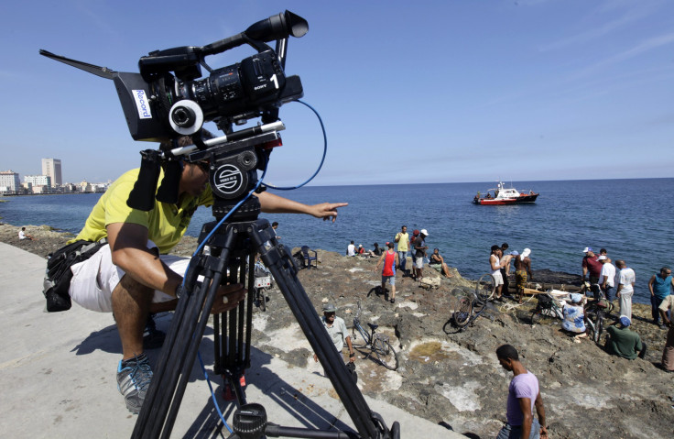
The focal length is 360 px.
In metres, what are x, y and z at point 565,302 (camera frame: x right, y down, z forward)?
(6.52, 2.38, 10.21)

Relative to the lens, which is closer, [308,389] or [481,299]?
[308,389]

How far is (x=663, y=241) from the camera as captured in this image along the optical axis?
36.4m

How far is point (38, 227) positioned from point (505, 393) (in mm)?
36415

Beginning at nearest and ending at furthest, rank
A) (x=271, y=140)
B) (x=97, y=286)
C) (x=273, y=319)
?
(x=271, y=140), (x=97, y=286), (x=273, y=319)

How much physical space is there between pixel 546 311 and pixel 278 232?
3837 centimetres

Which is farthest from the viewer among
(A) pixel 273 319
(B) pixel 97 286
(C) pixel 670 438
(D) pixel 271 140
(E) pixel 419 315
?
(E) pixel 419 315

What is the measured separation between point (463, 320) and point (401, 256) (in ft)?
23.4

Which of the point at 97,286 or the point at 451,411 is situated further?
the point at 451,411

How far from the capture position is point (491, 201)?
78562mm

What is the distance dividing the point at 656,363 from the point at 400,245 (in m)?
9.07

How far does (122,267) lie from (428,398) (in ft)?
20.1

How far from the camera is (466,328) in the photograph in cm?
918

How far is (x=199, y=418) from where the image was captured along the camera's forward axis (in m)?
2.48

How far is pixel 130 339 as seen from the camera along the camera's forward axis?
8.77 ft

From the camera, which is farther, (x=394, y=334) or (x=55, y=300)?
(x=394, y=334)

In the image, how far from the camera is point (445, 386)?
7.05 meters

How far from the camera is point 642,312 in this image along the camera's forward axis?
44.5ft

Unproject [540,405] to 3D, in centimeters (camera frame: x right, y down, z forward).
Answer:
(273, 249, 479)

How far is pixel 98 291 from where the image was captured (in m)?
2.70

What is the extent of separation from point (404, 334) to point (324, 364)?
748 cm

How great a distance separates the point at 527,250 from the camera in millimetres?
14602

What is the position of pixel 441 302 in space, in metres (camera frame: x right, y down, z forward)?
(3.20, 2.54, 10.91)
